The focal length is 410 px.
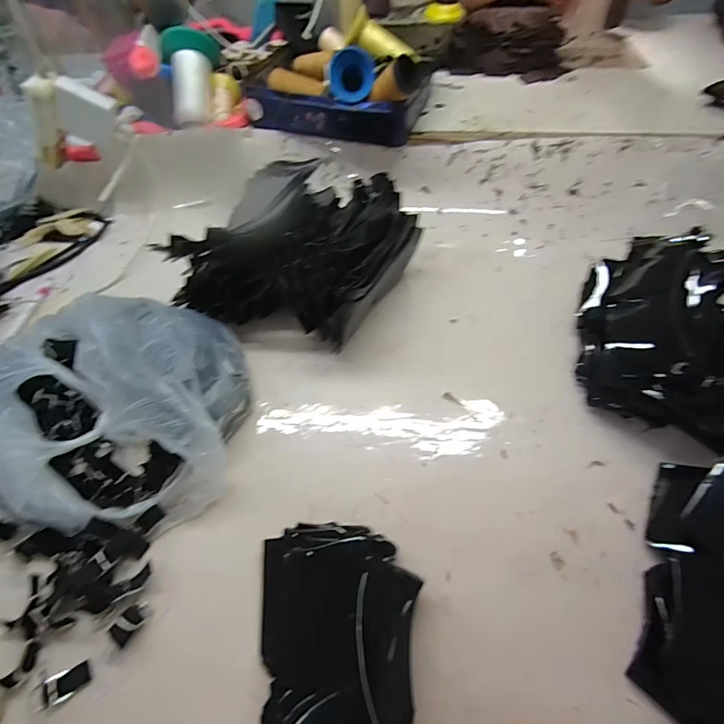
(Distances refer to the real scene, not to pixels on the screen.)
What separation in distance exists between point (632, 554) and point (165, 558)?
0.407 m

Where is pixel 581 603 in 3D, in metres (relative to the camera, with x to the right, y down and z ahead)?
(0.182, 0.200, 0.338)

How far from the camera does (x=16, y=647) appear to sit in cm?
32.2

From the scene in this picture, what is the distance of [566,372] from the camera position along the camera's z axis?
46.8cm

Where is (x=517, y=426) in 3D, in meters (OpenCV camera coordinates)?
(0.165, 0.068, 0.434)

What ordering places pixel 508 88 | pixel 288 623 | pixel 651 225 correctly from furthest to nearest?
pixel 508 88, pixel 651 225, pixel 288 623

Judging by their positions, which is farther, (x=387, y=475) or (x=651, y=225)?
(x=651, y=225)

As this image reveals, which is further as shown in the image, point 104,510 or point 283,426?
point 283,426

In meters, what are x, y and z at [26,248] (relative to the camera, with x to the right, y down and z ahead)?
(-0.503, -0.171, 0.612)

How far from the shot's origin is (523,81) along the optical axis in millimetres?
708

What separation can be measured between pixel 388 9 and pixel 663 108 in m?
0.472

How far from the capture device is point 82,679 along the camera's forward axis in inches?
12.19

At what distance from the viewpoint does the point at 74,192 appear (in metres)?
0.665

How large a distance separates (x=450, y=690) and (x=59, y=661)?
301 millimetres

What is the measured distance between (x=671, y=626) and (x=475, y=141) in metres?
0.617

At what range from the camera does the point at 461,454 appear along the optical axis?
1.345 feet

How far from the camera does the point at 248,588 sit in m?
0.346

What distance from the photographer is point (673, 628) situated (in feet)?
0.970

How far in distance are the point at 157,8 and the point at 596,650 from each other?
197.0 centimetres

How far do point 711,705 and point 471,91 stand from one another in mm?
803

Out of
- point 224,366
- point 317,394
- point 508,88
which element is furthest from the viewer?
point 508,88

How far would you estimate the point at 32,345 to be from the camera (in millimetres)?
427
